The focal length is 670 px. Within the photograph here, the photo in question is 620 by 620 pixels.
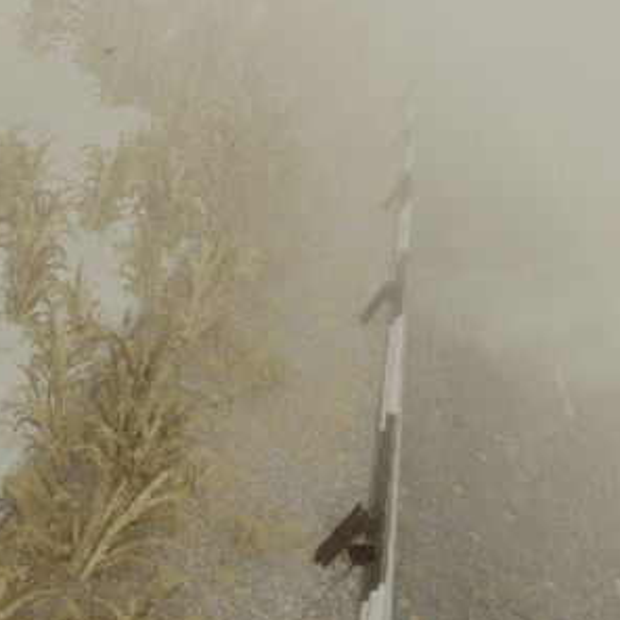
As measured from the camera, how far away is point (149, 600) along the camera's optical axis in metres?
4.50

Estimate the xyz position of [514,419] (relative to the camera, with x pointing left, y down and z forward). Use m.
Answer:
(-3.40, 1.82, 10.98)

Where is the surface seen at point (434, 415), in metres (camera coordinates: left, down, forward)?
(-1.89, 1.58, 9.98)

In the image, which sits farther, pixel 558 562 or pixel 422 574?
pixel 558 562

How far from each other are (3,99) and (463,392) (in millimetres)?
9473

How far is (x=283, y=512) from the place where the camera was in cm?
736

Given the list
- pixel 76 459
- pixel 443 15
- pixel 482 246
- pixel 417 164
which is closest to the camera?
pixel 76 459

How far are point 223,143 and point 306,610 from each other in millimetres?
6941

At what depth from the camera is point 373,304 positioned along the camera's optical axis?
36.4ft

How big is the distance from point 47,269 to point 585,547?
7.97 m

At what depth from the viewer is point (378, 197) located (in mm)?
16463

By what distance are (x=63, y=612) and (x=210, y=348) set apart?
425cm

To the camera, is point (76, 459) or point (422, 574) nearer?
point (76, 459)

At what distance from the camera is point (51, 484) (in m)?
6.14

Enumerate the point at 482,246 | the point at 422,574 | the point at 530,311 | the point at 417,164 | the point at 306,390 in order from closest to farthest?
the point at 422,574, the point at 306,390, the point at 530,311, the point at 482,246, the point at 417,164

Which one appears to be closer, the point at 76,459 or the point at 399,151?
the point at 76,459

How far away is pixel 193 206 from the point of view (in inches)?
409

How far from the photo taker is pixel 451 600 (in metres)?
7.32

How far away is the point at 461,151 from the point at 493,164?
5.86 ft

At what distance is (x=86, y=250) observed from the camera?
1005 centimetres

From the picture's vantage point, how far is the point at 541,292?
16.6m

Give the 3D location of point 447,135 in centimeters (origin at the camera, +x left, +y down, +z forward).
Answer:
(-513, -649, 2470)

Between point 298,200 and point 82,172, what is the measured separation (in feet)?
12.4
